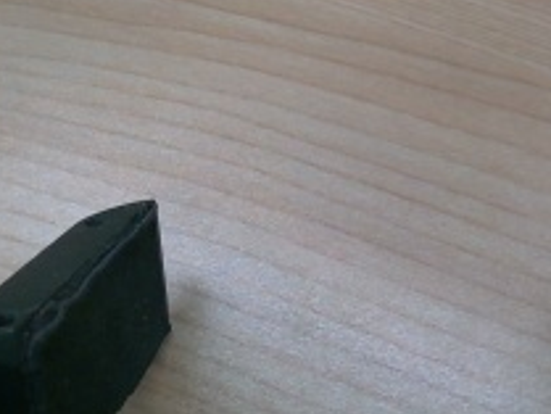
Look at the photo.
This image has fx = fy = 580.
The photo places the spot at (533, 396) at a depth of 92 mm.
The photo places the spot at (483, 275) at a depth of 102 mm.
The photo places the spot at (454, 320) at a depth of 99 mm.
